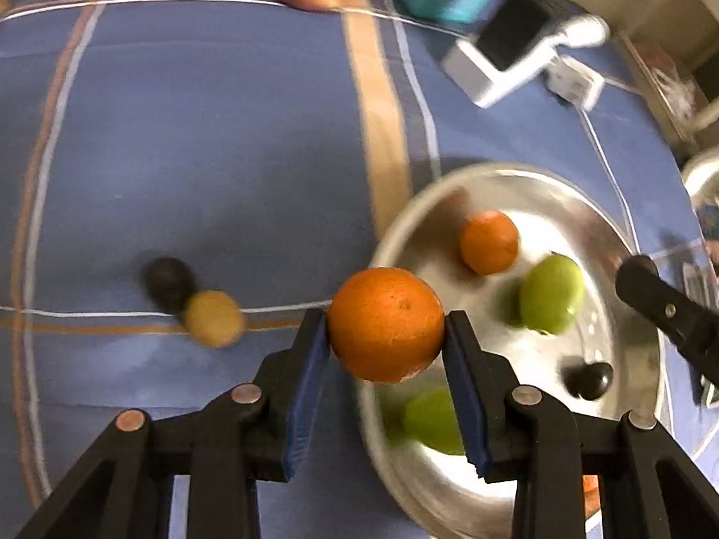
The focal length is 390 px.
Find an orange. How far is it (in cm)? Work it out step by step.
Position in the image: (386, 325)
Edge pixels: (327, 325), (443, 325)
Size in the image = 443 - 327 = 116 px
True size ≈ 3.4 cm
Distance = focal length · true size / size in the image = 390 · 3.4 / 116 = 11.4 cm
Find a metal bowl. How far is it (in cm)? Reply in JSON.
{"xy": [468, 513], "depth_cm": 15.9}
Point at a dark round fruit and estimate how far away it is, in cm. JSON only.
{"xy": [169, 281], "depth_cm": 15.3}
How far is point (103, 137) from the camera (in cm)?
17.9
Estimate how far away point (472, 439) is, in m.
0.074
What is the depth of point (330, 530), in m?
0.146
